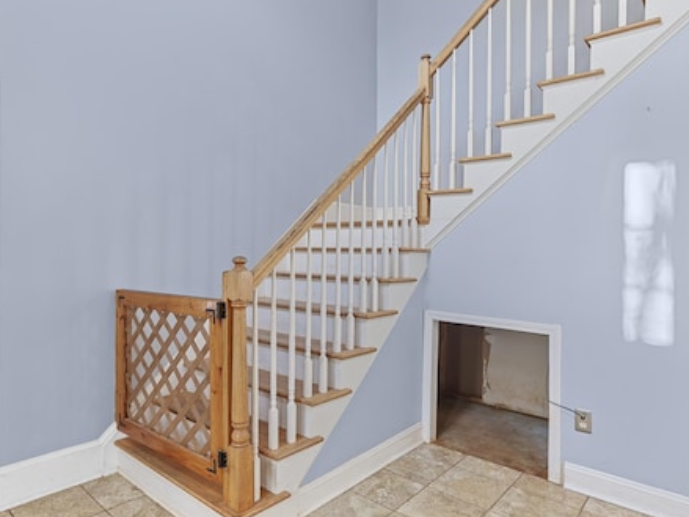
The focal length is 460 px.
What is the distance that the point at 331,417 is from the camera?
7.76 ft

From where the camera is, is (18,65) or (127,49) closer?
(18,65)

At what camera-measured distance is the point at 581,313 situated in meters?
2.58

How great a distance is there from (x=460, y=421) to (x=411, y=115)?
231 centimetres

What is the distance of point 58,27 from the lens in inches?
88.2

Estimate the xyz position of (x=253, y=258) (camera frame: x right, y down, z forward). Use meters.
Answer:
(-0.67, 0.00, 3.30)

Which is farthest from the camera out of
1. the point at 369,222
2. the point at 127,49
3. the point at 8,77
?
the point at 369,222

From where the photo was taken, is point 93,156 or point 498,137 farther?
point 498,137

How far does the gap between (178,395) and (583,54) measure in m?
3.57

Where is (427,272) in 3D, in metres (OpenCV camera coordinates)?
(0.53, 0.09, 3.10)

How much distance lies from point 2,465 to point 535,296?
2.88 metres

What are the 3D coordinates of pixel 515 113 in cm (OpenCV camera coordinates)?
(129, -110, 365)

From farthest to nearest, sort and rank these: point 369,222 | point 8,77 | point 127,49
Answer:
point 369,222
point 127,49
point 8,77

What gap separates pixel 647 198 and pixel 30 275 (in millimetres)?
3051

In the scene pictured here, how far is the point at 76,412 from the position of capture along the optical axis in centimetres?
235

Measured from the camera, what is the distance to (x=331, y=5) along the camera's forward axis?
158 inches

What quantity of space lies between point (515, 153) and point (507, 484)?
1829mm

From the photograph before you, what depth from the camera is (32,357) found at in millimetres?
2181

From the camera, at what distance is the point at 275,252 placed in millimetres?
2015

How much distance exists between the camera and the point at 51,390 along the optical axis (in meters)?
2.25

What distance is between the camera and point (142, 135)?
2.58 meters

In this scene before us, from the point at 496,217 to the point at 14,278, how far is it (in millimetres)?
2610

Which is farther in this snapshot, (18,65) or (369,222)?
(369,222)
